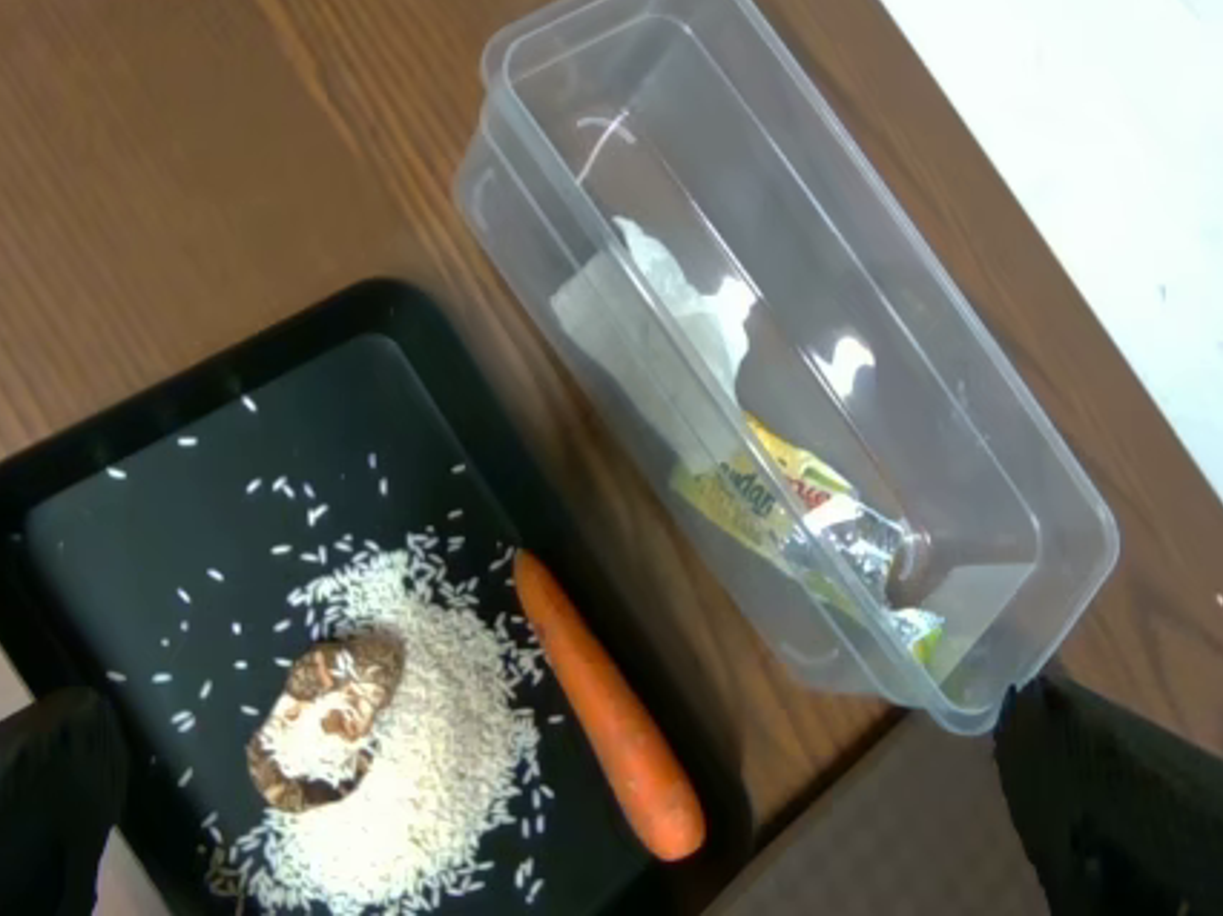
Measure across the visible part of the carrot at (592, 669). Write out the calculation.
True span ≈ 13.1 cm
Endpoints: (536, 557), (685, 855)
Span in the image = √((685 - 536)² + (855 - 557)²) = 333 px
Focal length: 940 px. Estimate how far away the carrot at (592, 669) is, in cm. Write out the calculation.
Depth = focal length · true span / span in the image = 940 · 13.1 / 333 = 37.0 cm
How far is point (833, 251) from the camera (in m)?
0.430
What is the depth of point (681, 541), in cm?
43.1
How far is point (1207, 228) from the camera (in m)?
0.506
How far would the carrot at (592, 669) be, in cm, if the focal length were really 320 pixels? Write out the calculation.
Depth = focal length · true span / span in the image = 320 · 13.1 / 333 = 12.6 cm
